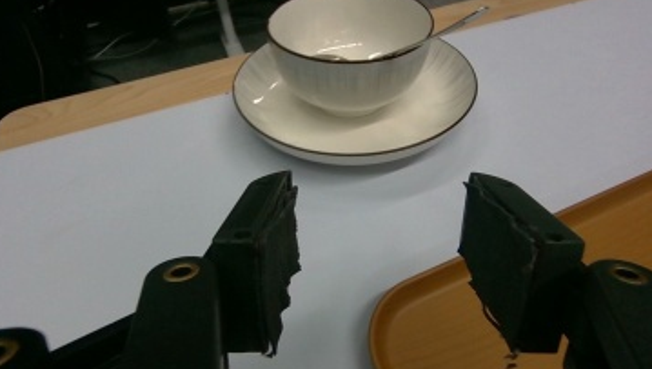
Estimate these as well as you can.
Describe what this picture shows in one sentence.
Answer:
A black two-fingered gripper is held over a white-covered table with a dark-rimmed white bowl on a saucer, a spoon in the bowl, and part of a brown tray.
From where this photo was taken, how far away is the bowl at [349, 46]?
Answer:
approx. 32.1 cm
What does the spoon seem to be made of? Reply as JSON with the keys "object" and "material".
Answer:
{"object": "spoon", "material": "metal"}
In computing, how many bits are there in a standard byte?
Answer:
Eight bits
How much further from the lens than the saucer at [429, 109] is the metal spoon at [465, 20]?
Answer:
approx. 14.7 cm
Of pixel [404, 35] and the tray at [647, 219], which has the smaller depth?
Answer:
the tray at [647, 219]
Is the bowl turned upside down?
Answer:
No, it's upright.
